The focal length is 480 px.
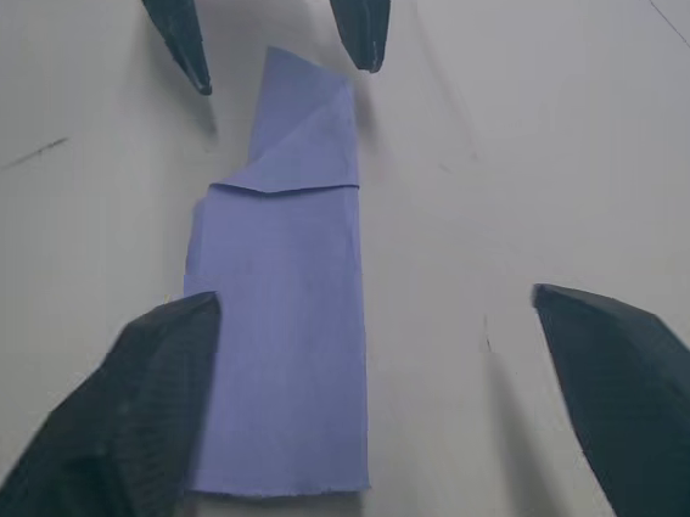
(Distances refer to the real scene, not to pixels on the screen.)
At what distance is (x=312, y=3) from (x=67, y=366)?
0.20 meters

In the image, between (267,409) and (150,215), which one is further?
(150,215)

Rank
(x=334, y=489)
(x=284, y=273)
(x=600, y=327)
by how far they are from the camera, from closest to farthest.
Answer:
1. (x=600, y=327)
2. (x=334, y=489)
3. (x=284, y=273)

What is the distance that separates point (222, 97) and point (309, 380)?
0.372 feet

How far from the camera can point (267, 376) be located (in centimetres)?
10.9

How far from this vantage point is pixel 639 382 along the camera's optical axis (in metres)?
0.07

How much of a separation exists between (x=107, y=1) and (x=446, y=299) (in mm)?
179

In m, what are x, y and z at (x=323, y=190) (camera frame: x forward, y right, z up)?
(0.153, -0.007, 0.022)

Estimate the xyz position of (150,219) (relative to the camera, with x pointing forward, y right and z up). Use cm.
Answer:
(13.4, -5.5, 1.1)

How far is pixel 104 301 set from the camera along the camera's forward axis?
0.380 feet

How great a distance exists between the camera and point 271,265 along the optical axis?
13.0cm

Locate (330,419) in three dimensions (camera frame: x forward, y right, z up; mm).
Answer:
(107, -3, -36)

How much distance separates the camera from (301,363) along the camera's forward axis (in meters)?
0.11

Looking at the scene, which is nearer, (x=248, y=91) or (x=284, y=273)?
(x=284, y=273)

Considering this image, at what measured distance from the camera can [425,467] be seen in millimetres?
111

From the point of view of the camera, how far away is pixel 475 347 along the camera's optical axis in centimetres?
13.6

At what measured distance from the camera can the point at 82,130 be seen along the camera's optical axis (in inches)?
5.81

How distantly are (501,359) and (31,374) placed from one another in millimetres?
119

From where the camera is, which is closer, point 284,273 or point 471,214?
point 284,273

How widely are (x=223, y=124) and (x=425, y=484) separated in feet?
0.42

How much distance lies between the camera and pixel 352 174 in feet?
0.53

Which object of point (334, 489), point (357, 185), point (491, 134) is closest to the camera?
point (334, 489)

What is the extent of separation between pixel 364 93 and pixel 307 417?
0.14 metres
